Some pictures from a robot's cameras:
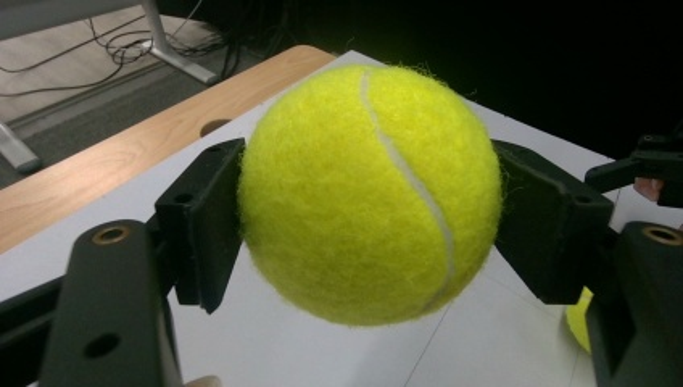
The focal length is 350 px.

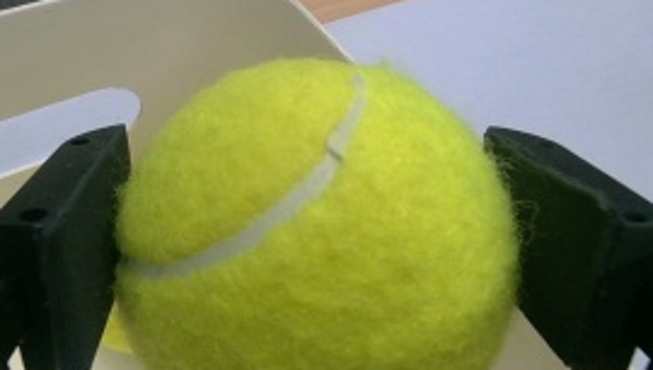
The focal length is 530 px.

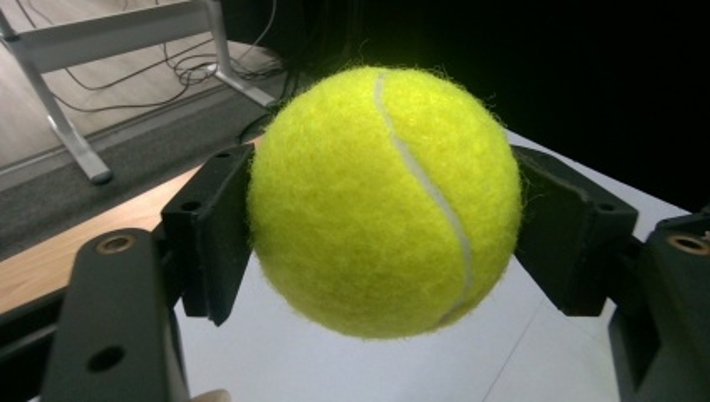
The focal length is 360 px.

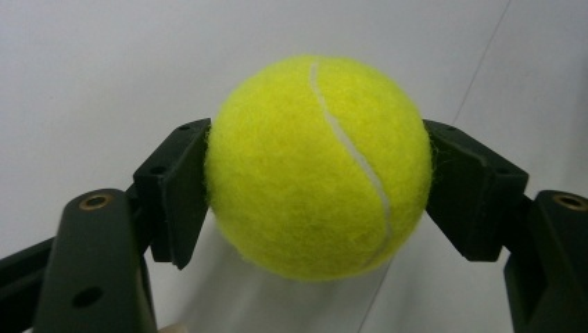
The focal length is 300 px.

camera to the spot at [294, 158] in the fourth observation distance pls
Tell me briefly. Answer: That's 7.6 centimetres.
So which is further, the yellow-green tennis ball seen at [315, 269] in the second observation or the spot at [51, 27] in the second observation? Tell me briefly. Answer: The spot at [51, 27] in the second observation is farther.
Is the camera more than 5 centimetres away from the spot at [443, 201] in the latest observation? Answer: yes
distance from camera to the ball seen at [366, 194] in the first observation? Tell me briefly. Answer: I'd estimate 7.4 centimetres.
